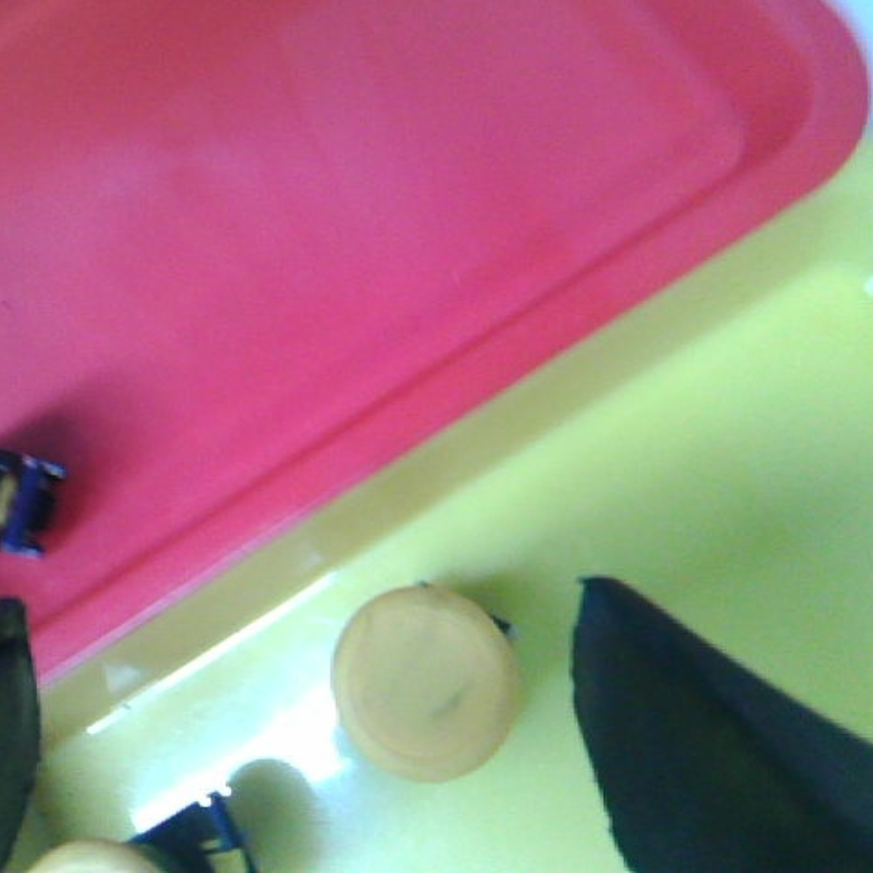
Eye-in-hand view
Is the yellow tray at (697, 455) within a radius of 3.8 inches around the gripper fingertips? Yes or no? no
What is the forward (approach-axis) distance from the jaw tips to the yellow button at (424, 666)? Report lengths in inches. 2.1 inches
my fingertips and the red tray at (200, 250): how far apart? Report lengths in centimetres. 20.7 centimetres
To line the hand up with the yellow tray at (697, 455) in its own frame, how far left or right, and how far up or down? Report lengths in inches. right by 4.3 inches, down by 1.1 inches
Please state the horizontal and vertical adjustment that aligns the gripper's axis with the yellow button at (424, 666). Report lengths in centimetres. right by 2.4 centimetres, down by 4.1 centimetres
